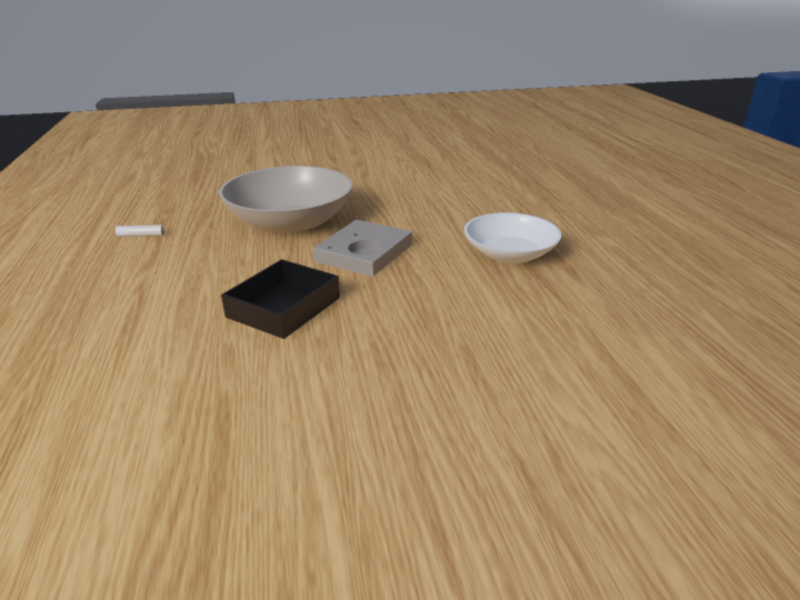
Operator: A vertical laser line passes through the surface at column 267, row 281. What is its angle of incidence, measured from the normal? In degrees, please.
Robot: 89°
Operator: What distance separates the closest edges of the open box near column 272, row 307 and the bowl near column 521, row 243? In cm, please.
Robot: 12.6 centimetres
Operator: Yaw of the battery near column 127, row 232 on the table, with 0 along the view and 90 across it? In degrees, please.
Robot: 87°
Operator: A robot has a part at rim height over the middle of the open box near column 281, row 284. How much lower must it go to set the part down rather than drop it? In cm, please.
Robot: 1.9 centimetres
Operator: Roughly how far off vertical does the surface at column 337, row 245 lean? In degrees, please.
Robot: 89°
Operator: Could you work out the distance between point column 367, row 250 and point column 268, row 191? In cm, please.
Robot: 16.6 centimetres
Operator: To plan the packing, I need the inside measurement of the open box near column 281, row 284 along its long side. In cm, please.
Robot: 6.5 centimetres
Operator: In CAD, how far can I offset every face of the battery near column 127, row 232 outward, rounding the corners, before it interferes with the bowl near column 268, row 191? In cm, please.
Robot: 6.5 centimetres
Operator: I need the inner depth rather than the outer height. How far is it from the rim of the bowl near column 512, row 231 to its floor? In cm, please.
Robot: 1.7 centimetres
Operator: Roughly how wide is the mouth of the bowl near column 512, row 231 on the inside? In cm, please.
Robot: 8.2 centimetres
